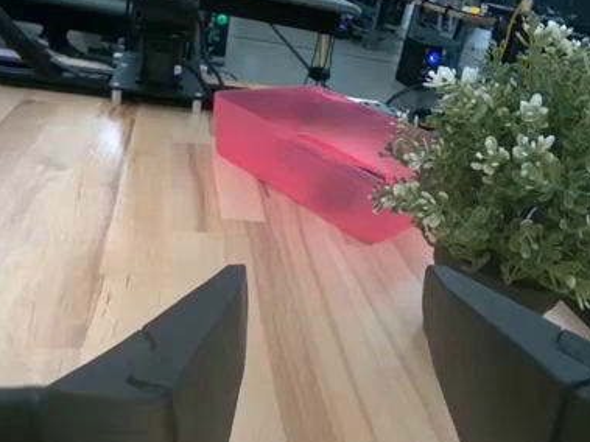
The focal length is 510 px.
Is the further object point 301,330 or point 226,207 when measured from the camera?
point 226,207

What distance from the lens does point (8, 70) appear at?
0.649 metres

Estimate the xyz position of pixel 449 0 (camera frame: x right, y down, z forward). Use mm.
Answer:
(1419, -2032, 4570)

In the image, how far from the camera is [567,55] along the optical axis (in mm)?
266

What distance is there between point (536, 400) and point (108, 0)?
43.16 inches

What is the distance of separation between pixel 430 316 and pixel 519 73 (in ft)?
0.765

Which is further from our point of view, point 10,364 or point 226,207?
point 226,207

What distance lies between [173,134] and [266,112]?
0.119 meters

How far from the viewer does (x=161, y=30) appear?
0.661 meters

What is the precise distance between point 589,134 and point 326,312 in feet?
0.677

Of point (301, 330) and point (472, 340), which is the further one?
point (301, 330)

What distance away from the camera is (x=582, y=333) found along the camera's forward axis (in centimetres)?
41.1

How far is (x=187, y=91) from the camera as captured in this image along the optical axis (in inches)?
27.52

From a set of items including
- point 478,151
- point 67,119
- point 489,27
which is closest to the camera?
point 478,151

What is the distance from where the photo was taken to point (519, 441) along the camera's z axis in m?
0.073

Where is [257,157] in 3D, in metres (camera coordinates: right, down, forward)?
(-0.040, -0.068, 0.541)

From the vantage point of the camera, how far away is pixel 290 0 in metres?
0.998

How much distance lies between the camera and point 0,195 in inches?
16.56

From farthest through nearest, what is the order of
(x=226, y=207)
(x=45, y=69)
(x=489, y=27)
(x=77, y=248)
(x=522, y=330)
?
(x=489, y=27), (x=45, y=69), (x=226, y=207), (x=77, y=248), (x=522, y=330)

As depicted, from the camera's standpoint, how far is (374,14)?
488.3 centimetres

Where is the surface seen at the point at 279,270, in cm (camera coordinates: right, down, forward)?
(-1.3, 3.9, 40.4)

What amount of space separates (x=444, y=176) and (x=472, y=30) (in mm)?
5003

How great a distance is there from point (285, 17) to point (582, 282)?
905 millimetres
